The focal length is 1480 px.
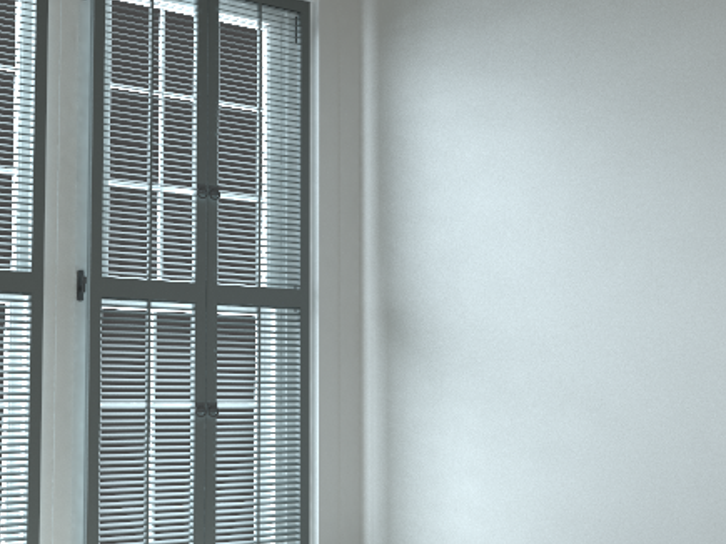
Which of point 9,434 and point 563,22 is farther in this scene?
point 563,22

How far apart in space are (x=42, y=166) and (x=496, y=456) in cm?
162

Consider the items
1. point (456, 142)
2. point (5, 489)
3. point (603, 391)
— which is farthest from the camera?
point (456, 142)

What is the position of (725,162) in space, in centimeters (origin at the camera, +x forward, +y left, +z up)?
(405, -96, 29)

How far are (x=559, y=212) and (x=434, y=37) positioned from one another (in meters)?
0.79

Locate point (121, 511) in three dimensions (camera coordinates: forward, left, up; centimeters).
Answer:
(428, 71, -70)

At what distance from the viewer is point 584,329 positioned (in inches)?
171

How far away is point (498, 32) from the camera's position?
4650 millimetres

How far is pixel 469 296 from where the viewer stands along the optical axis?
15.3 feet

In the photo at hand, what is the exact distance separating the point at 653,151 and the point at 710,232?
30 cm

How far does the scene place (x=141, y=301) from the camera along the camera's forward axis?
4363 millimetres

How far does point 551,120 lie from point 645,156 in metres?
0.36

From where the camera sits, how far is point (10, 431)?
4029 millimetres

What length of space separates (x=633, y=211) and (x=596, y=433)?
64 cm

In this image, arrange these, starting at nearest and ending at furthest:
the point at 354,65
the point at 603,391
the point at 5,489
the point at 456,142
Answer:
the point at 5,489 < the point at 603,391 < the point at 456,142 < the point at 354,65

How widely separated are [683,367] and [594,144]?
71 centimetres

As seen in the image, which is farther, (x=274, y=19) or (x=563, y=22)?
(x=274, y=19)

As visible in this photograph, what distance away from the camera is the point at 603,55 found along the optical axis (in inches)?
172

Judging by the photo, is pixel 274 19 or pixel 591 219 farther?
pixel 274 19

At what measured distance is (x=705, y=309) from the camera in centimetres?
407

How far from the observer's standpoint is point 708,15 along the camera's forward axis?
4116mm

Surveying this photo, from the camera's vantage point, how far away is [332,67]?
5013 millimetres

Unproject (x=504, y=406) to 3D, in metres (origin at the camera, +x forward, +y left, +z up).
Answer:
(4.55, -0.43, -0.41)
